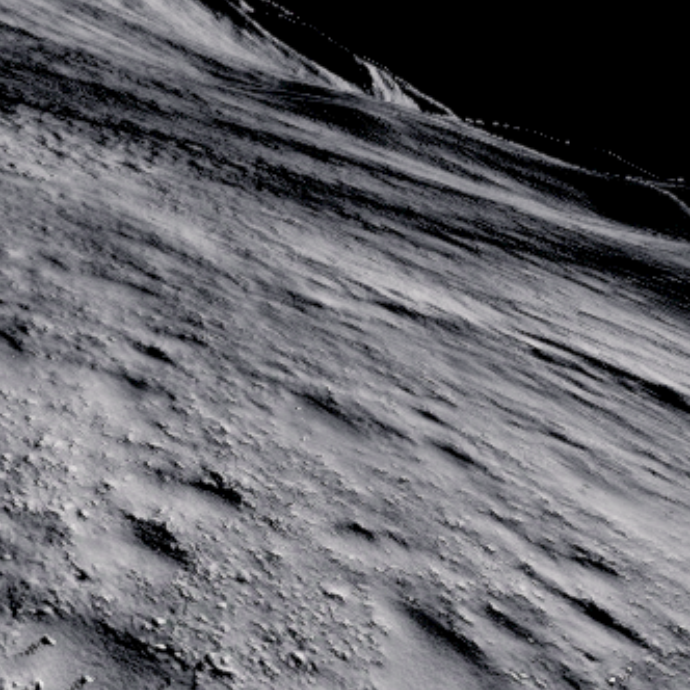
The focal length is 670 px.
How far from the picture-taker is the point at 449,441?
934 centimetres

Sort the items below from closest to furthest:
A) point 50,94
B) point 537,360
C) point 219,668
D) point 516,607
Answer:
point 219,668 → point 516,607 → point 537,360 → point 50,94

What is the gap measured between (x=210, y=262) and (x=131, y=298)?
4697 mm

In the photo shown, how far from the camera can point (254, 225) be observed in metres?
22.5

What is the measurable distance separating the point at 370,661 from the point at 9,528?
2721mm

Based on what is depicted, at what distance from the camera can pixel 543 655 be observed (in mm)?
5388

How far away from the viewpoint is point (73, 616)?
3.85 meters

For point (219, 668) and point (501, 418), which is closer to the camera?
point (219, 668)

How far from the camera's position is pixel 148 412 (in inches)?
272

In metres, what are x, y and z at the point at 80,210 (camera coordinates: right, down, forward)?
(-6.61, -3.31, 15.99)

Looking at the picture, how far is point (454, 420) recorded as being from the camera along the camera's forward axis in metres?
10.3

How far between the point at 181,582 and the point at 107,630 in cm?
75

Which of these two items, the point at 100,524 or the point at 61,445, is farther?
the point at 61,445

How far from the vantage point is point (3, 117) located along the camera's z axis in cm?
3020

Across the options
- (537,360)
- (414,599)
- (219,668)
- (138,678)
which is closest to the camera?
(138,678)

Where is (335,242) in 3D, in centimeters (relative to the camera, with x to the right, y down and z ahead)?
(-49, -360, 2437)

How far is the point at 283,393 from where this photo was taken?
8827mm

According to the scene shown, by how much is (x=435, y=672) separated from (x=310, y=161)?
43089 mm

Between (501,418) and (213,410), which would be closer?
(213,410)

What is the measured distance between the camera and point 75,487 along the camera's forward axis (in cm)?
512

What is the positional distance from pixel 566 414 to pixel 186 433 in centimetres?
852

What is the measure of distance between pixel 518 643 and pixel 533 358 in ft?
40.2

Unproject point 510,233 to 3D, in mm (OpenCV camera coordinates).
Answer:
(8613, -5864, 38672)
